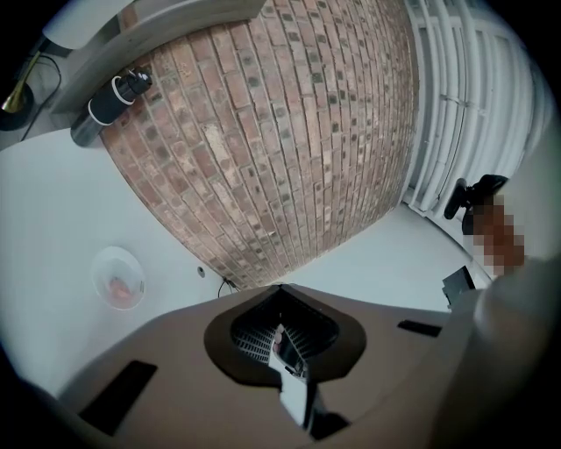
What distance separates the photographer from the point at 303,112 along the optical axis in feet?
1.29

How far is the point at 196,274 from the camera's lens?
525 mm

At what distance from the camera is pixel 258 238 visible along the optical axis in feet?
2.21

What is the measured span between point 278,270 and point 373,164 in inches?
38.55

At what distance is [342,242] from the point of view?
1117mm

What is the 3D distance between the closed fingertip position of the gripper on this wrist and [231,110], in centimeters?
46.9

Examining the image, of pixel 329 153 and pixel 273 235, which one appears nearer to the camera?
pixel 329 153

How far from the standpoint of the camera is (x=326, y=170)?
58.6 cm

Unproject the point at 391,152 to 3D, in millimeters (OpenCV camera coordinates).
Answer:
(771, -485, 690)

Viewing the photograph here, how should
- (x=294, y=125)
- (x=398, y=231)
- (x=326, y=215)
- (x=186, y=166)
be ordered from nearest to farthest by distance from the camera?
(x=186, y=166) < (x=294, y=125) < (x=326, y=215) < (x=398, y=231)

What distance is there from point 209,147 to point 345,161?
0.61m

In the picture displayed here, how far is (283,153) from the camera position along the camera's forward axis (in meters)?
0.47

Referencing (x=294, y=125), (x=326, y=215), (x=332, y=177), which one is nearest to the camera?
(x=294, y=125)

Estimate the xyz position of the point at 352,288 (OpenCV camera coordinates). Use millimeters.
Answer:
(577, 527, 903)

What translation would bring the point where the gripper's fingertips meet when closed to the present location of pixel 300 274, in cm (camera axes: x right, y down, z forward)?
(16.2, 38.2, 93.3)

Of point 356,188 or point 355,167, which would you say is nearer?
point 355,167

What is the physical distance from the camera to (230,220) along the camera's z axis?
54.9 cm

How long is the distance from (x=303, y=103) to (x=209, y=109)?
316mm

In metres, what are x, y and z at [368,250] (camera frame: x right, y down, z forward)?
(0.807, 0.256, 1.059)

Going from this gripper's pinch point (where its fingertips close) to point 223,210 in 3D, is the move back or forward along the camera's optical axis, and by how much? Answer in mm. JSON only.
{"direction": "forward", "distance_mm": 399}

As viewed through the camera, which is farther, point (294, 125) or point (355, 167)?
point (355, 167)

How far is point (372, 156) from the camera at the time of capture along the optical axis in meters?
0.64

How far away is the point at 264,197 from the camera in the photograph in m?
0.55

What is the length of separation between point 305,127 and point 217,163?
344mm

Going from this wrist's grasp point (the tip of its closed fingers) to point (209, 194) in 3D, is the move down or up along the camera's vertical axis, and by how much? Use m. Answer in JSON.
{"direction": "up", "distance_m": 0.156}

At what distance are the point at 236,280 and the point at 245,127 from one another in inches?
33.82

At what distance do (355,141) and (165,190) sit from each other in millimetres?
842
